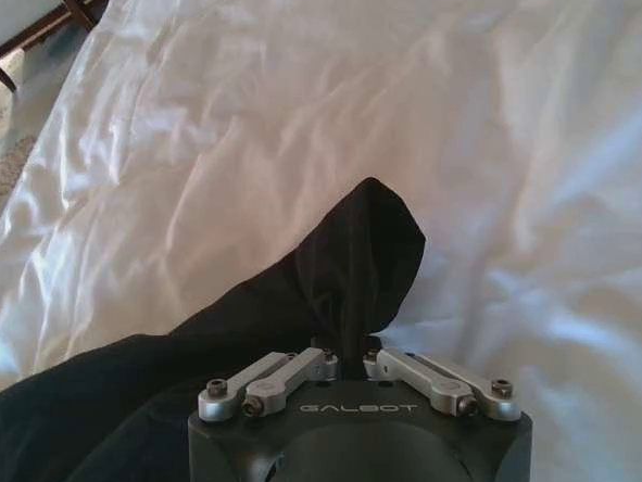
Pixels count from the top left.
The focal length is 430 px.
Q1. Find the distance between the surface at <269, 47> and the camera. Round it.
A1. About 47 cm from the camera.

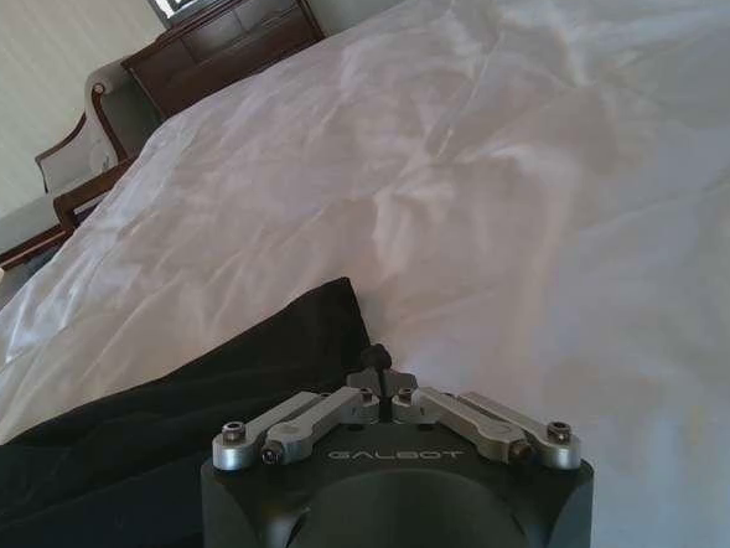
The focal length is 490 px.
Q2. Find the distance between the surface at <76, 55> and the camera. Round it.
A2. About 325 cm from the camera.

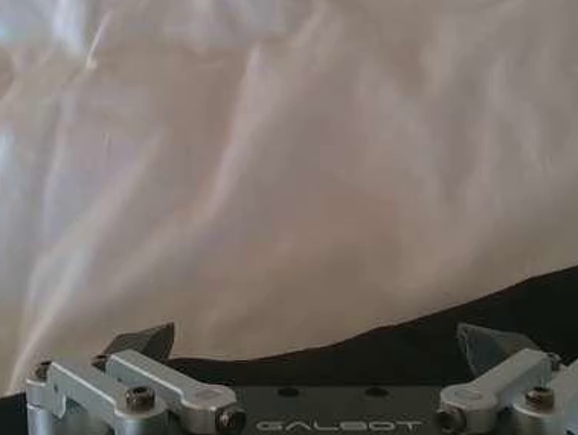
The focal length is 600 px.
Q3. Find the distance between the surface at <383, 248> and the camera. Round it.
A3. About 30 cm from the camera.

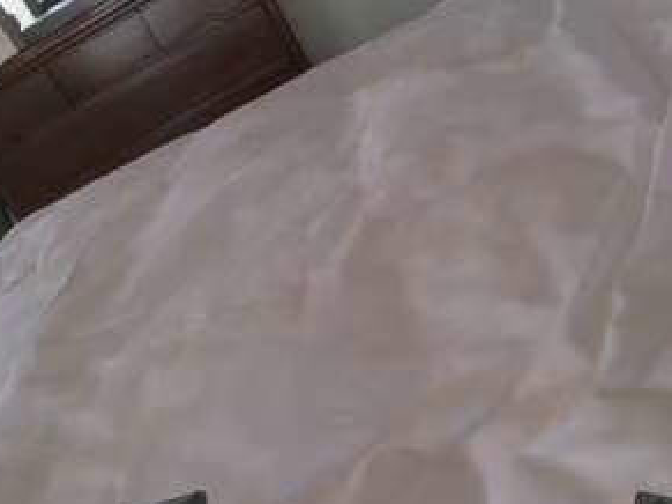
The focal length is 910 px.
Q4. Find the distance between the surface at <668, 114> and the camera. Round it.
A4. About 64 cm from the camera.

